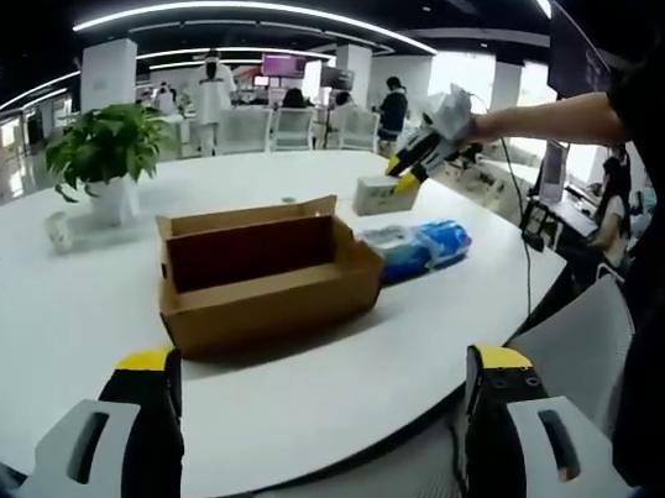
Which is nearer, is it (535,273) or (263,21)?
(535,273)

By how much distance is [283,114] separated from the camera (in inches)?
96.89

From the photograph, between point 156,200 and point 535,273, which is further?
point 156,200

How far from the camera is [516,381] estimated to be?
68 millimetres

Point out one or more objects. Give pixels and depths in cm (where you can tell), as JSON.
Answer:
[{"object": "small white cup", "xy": [59, 231]}, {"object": "white pack", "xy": [385, 194], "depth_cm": 41.5}, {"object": "white round bench", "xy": [25, 309]}]

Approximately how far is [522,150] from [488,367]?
5.21 meters

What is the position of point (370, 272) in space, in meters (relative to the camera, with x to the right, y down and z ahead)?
(0.050, 0.031, 0.345)

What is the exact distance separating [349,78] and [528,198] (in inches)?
142.47

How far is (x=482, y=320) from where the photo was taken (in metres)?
0.39

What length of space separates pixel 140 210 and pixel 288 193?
1.442ft

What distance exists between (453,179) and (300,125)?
2.72m

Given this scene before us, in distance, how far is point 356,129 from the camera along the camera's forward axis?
2.96 m

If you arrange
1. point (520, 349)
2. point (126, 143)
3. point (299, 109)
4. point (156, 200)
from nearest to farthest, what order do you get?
point (520, 349), point (126, 143), point (156, 200), point (299, 109)

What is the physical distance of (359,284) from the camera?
34.7cm

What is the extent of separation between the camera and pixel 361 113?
2.85 m

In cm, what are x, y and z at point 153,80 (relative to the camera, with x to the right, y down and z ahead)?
(-446.1, -418.5, 439.4)

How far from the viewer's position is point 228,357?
29.2 centimetres

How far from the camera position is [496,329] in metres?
0.37
